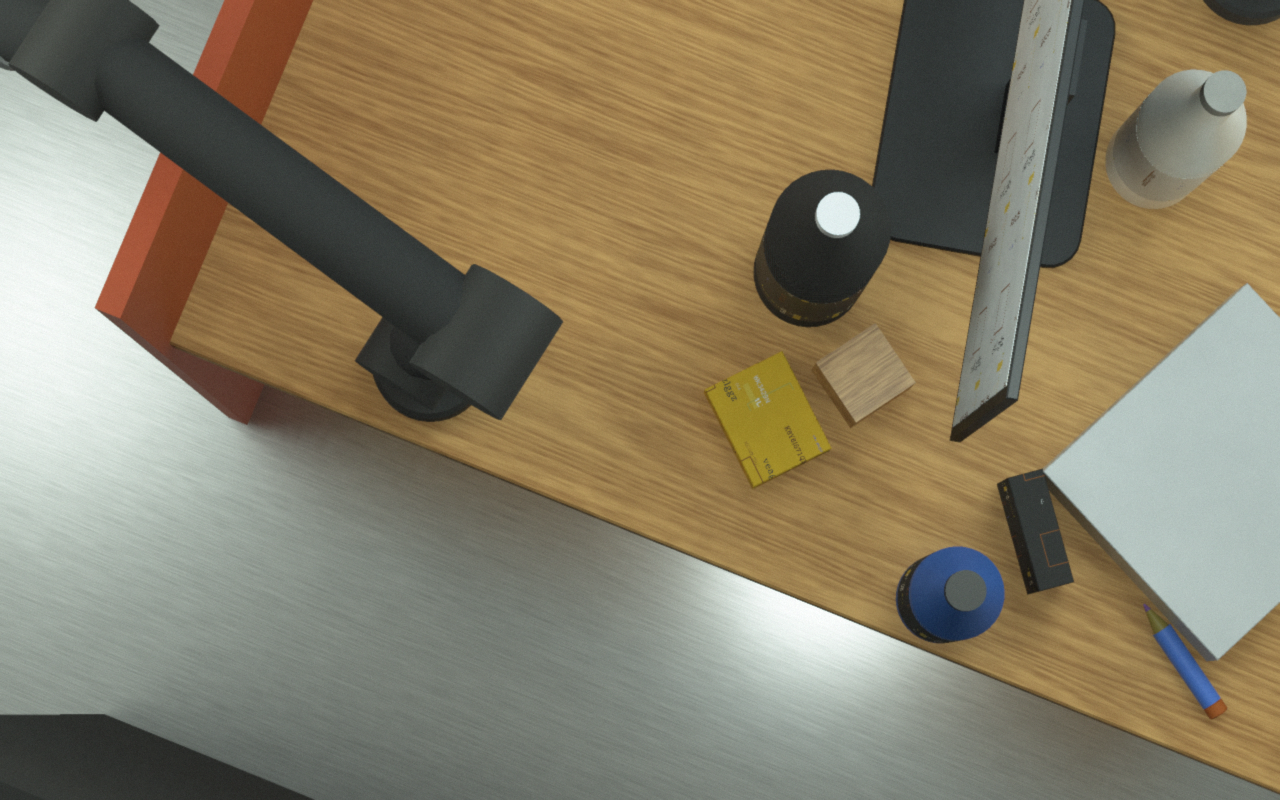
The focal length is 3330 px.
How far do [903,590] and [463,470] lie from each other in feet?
2.644

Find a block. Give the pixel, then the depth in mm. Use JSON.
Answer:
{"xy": [863, 375], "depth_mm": 2566}

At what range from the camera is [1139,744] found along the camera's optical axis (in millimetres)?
3238

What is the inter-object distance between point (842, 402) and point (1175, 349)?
26.3 cm

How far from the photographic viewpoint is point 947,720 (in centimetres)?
323.7

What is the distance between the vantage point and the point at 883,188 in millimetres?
2626

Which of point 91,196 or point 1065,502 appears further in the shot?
point 91,196

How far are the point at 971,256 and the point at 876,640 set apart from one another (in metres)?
0.704

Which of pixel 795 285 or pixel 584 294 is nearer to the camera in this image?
pixel 795 285

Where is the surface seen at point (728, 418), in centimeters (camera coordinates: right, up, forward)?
(6.9, -1.4, 259.0)

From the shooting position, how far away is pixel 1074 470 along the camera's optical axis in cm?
257.0

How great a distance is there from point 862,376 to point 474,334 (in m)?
0.551

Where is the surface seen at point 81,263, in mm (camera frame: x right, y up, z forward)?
(-548, 134, 3266)

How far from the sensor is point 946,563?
2.465m

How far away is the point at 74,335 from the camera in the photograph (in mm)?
3259

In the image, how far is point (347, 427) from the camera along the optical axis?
3255 mm

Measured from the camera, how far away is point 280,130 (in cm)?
263.3
